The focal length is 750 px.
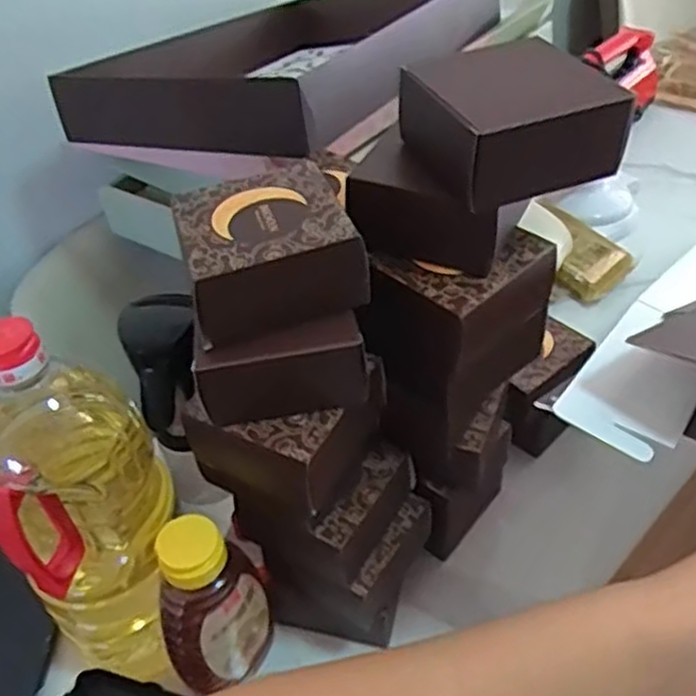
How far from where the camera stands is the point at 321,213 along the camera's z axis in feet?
1.29

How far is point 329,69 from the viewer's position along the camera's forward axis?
1.783 feet

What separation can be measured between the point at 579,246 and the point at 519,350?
1.229 feet

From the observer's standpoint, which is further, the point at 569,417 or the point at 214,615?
the point at 214,615

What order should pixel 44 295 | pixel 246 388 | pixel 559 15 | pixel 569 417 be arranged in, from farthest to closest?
pixel 559 15 > pixel 44 295 > pixel 246 388 > pixel 569 417

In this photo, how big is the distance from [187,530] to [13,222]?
489mm

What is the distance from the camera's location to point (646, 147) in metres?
0.99

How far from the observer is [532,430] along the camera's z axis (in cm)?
63.9

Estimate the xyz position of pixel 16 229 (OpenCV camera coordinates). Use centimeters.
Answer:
(-36.3, -13.0, 80.6)

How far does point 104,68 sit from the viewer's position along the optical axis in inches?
26.37

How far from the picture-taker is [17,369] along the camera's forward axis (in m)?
0.40

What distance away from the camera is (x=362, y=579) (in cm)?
49.7

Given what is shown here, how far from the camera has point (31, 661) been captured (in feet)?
1.83

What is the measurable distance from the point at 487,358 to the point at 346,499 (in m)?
0.13

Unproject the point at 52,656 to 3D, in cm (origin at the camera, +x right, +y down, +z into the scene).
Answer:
(-22.0, 22.9, 56.0)

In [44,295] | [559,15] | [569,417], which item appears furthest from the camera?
[559,15]

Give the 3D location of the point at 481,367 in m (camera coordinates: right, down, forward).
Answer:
(0.081, 0.012, 0.461)

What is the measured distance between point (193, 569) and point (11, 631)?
216 millimetres

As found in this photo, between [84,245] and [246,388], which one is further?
[84,245]

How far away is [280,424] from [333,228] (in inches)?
4.42

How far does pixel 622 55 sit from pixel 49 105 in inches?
28.20

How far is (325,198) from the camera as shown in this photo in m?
0.40
